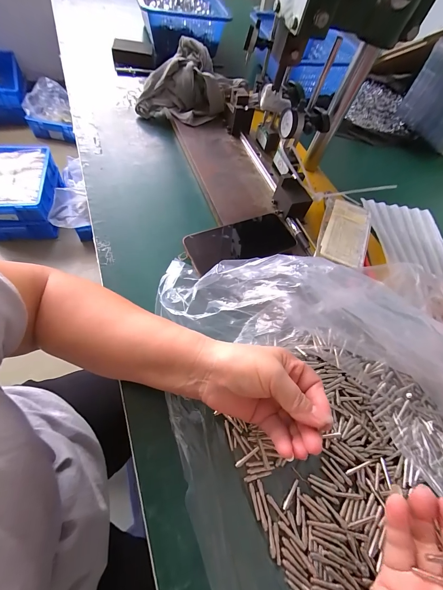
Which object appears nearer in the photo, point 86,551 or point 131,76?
point 86,551

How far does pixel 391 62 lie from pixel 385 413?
0.901 meters

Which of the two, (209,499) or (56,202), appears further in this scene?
(56,202)

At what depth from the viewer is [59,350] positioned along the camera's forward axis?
11.06 inches

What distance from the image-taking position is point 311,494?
0.870 feet

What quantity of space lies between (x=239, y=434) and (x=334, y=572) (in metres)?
0.135

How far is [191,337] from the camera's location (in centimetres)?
25.1

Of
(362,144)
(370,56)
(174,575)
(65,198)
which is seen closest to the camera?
(174,575)

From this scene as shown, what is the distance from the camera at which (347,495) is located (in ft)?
0.873

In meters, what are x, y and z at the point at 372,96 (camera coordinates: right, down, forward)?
(0.396, -0.519, 0.690)

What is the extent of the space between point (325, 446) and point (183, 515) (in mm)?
160

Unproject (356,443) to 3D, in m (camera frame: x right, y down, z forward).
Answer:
(0.150, 0.165, 0.292)

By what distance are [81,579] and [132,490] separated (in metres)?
0.485

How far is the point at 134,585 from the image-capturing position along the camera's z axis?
1.362 feet

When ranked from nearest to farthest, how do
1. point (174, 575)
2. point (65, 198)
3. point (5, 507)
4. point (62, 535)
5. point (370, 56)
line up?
point (5, 507), point (174, 575), point (62, 535), point (370, 56), point (65, 198)

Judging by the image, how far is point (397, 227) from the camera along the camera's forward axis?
0.495m

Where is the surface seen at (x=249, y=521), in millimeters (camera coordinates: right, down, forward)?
(26, 211, 245)

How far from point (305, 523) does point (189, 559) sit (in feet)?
0.362

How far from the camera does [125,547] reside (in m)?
0.444

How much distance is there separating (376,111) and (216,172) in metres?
0.507

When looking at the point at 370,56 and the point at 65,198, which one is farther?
the point at 65,198

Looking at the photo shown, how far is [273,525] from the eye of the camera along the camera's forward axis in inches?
9.67

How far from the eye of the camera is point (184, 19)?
0.623m
